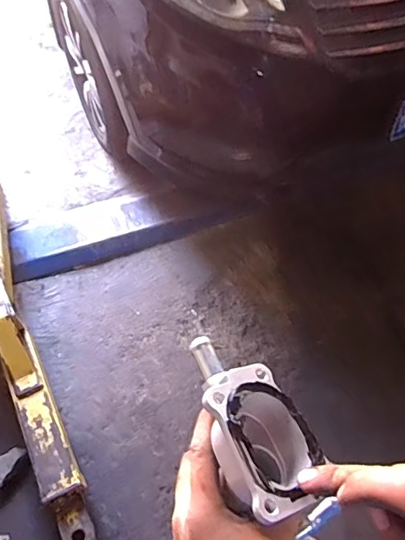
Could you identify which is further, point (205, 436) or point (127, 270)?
point (127, 270)

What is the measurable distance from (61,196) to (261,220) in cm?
88.2

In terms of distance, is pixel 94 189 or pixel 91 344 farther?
pixel 94 189

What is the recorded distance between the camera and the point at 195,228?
6.427 feet

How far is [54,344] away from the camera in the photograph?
5.652ft

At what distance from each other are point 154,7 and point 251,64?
0.305 m

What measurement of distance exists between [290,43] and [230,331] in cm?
92.6

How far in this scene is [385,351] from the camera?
5.579 ft

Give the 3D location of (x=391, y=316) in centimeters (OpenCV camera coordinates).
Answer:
(65.2, 16.0, 170.4)

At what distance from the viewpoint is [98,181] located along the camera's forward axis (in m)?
2.188

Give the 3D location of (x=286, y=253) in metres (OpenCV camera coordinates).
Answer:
(0.311, -0.059, 1.830)

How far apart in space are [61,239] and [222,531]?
1700 millimetres

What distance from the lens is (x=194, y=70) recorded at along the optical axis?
142.9cm

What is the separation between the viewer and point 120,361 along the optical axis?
167.2 centimetres

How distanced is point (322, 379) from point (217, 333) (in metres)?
0.389

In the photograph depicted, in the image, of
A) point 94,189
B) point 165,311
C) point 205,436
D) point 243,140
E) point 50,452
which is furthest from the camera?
point 94,189

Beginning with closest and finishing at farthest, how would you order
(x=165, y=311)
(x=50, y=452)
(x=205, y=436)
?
(x=205, y=436) < (x=50, y=452) < (x=165, y=311)

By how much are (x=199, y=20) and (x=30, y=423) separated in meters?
1.212

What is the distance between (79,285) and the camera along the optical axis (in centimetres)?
187.7

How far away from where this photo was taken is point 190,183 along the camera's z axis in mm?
1813

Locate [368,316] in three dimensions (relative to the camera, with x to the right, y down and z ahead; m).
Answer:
(0.581, 0.162, 1.727)

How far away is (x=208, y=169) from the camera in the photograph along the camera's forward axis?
1.731m

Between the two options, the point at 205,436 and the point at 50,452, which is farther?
the point at 50,452
